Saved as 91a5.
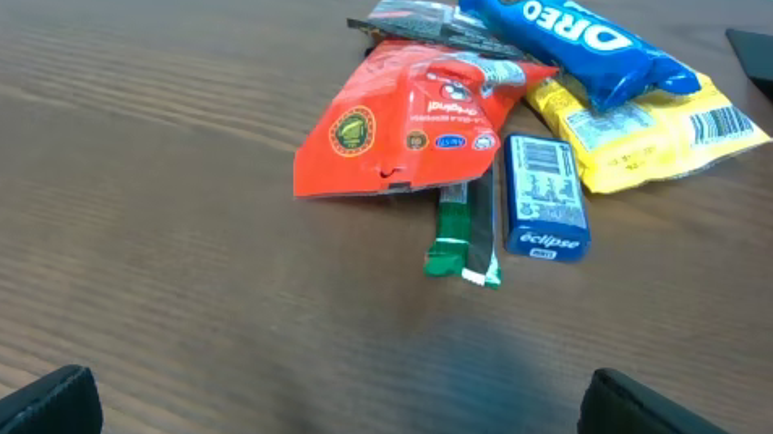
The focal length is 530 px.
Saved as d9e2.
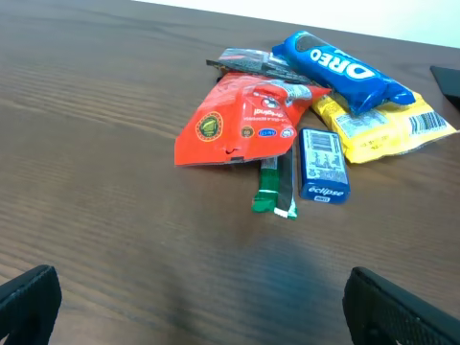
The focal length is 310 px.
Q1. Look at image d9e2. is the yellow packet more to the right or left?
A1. right

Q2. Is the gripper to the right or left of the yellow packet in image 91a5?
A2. left

